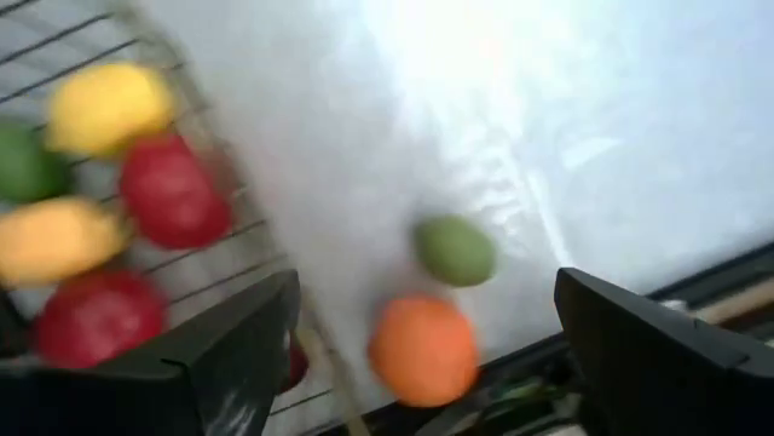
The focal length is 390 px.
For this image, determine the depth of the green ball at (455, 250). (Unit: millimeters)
Somewhere near 250 mm.
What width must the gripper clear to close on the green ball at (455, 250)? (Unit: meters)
I'd put it at 0.054 m.
